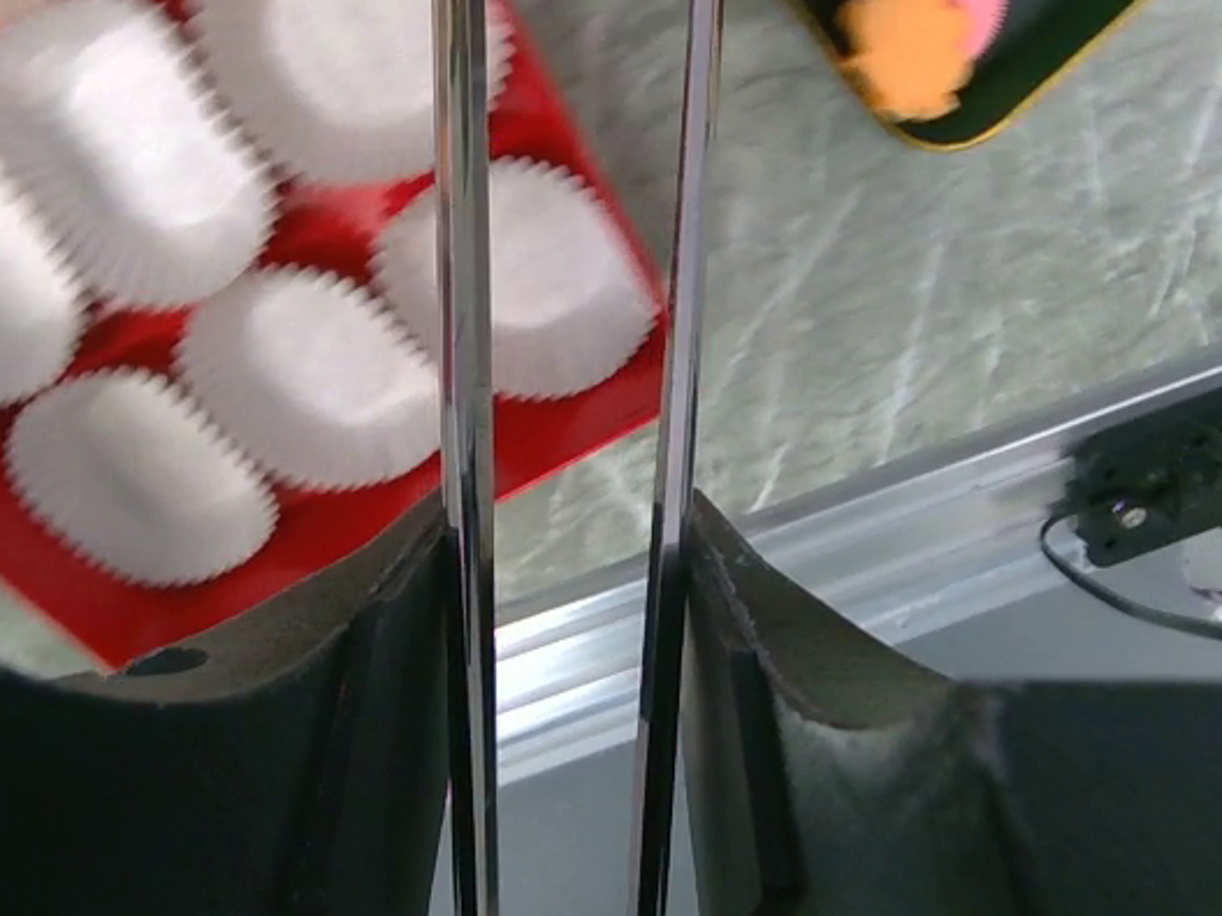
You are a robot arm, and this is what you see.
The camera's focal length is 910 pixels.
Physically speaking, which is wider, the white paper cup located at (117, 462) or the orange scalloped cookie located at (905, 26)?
white paper cup
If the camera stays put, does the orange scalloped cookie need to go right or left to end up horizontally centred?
left
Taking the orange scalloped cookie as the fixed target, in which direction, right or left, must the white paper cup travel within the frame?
right
